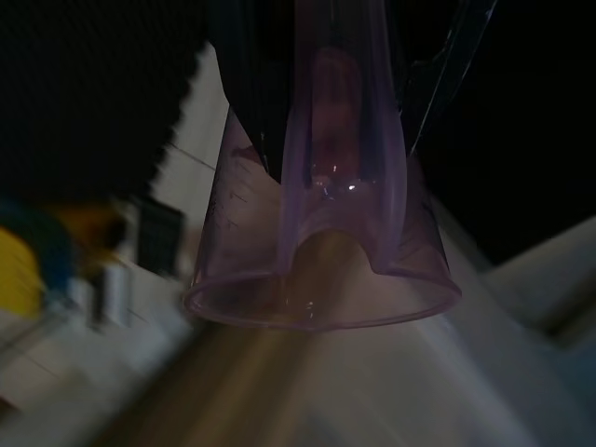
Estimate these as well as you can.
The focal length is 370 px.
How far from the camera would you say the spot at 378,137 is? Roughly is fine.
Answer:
0.07 meters
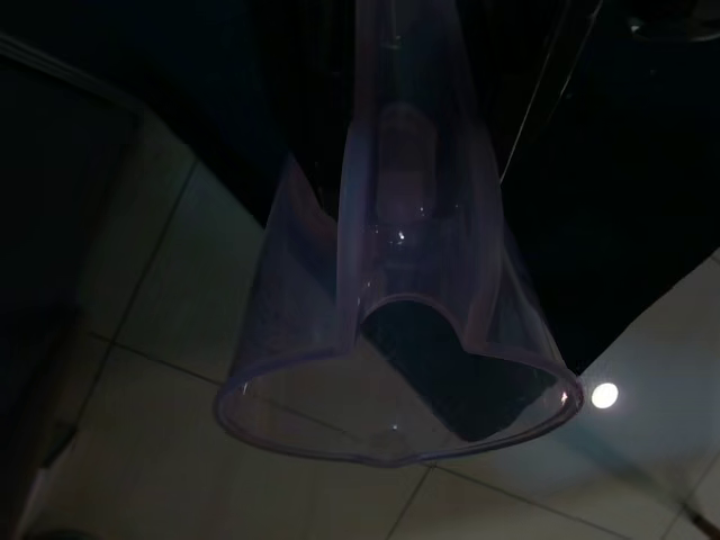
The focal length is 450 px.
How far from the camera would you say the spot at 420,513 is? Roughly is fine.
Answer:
0.93 meters
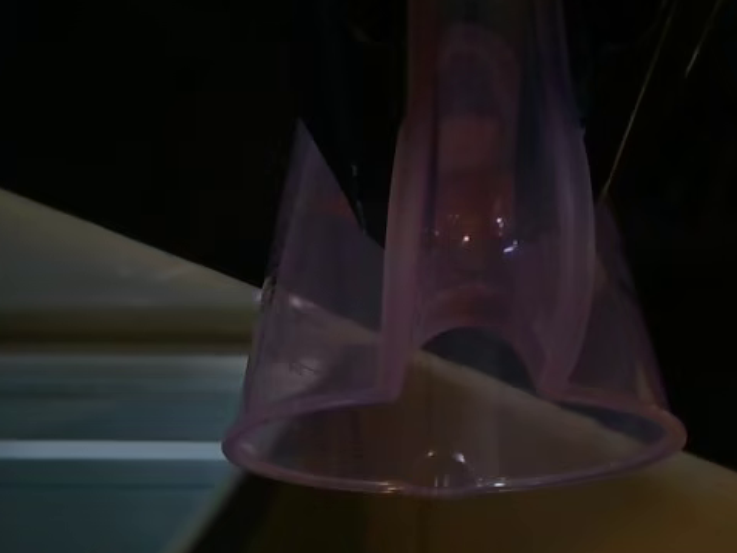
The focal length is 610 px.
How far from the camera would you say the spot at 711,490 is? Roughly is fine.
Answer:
0.74 meters
